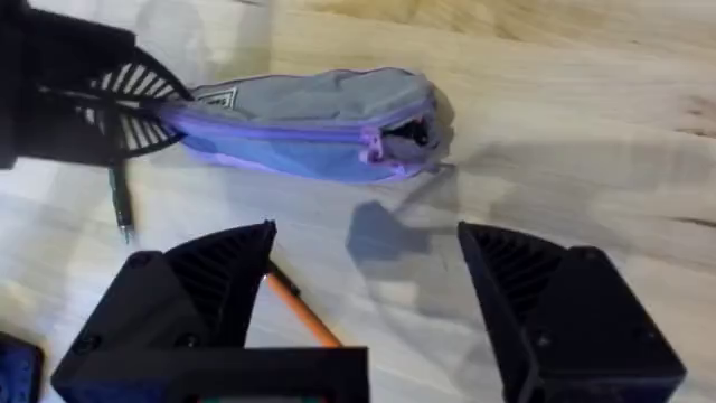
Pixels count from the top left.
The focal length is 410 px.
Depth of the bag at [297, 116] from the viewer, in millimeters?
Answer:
268 mm
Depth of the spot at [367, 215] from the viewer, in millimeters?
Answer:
344 mm
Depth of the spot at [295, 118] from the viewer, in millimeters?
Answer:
266 mm
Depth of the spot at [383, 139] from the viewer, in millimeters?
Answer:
250 mm
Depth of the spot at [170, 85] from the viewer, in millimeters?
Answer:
293 mm
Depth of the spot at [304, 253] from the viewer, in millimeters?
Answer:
358 mm
